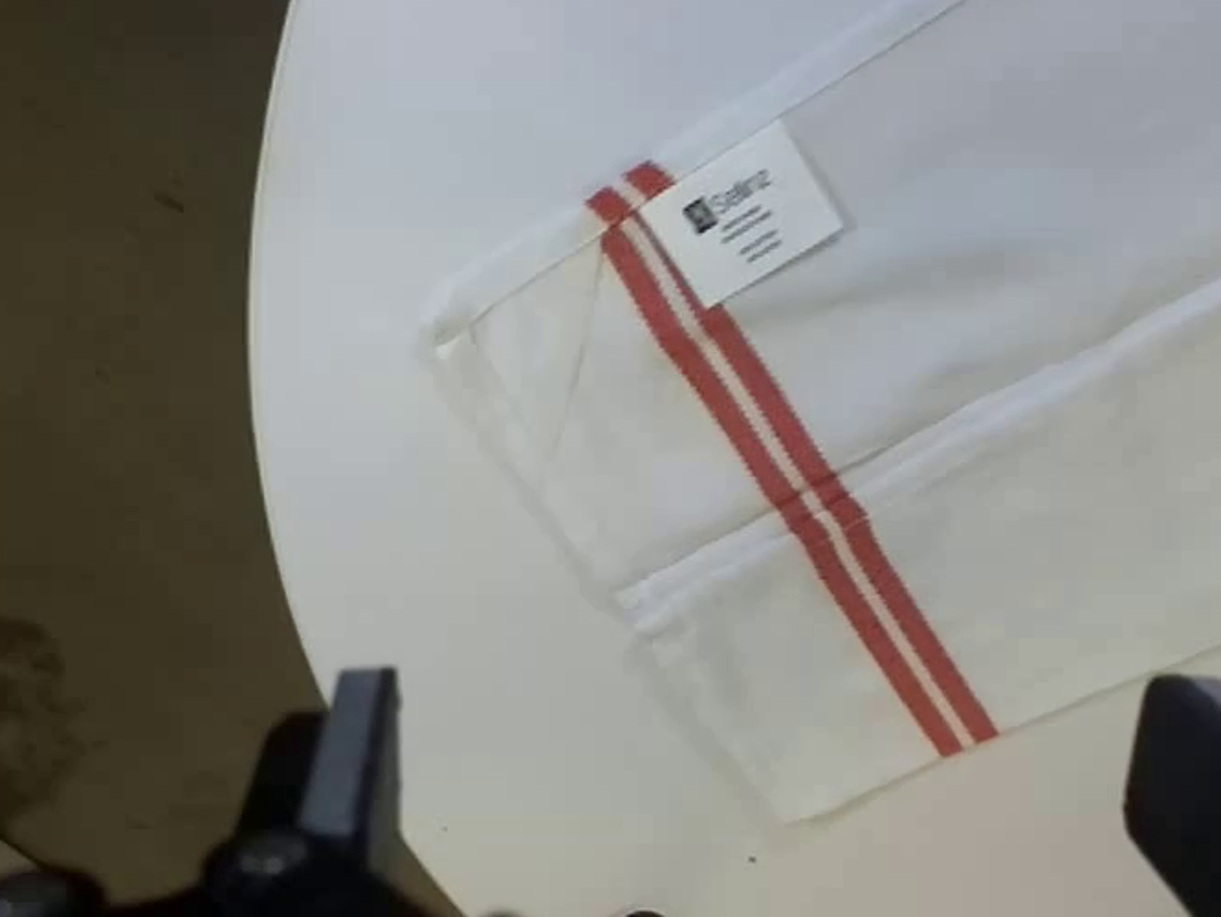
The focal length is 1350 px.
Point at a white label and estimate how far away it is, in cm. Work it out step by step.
Pixel: (761, 217)
Opposite edges: (671, 261), (815, 173)
Span in the image = √((815 - 671)² + (261 - 173)²) = 169 px
True span ≈ 5.2 cm
Distance from the camera = focal length · true span / span in the image = 1350 · 5.2 / 169 = 41.5 cm
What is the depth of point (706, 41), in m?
0.40
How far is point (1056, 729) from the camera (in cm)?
54.3
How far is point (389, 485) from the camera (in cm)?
49.3
